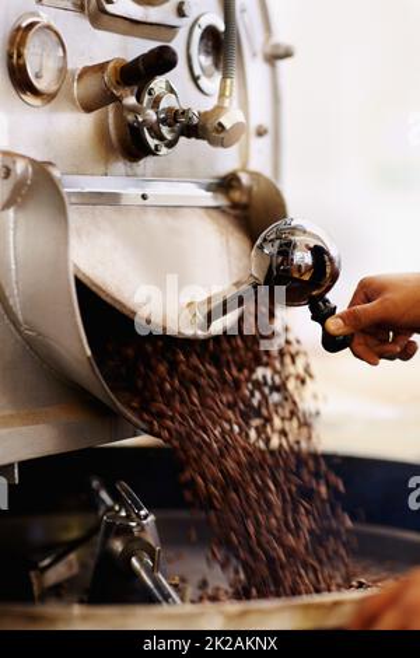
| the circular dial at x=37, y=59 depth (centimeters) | 191 |
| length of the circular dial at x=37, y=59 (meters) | 0.12 |
